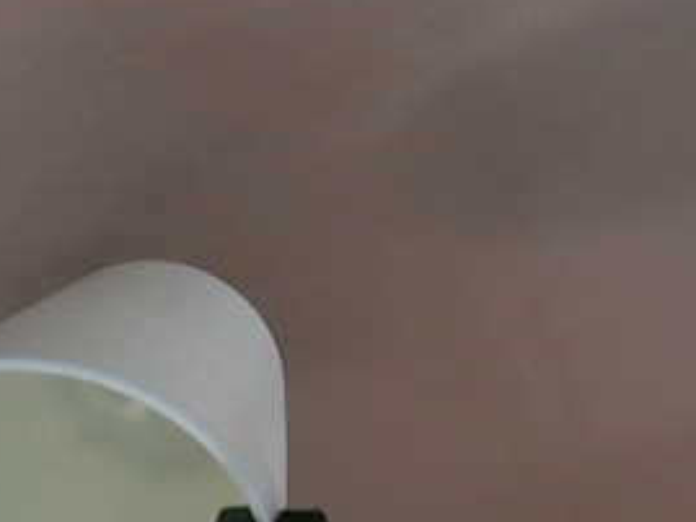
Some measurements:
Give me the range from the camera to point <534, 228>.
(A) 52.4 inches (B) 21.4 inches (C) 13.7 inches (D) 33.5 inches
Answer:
(C) 13.7 inches
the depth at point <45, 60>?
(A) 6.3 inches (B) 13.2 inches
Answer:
(B) 13.2 inches
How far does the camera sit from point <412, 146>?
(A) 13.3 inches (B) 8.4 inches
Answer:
(A) 13.3 inches
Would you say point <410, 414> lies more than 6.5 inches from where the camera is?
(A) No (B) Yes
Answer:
(B) Yes
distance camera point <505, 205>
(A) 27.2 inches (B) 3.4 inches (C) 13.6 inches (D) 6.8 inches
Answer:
(C) 13.6 inches
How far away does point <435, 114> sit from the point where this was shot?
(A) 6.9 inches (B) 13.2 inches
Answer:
(B) 13.2 inches
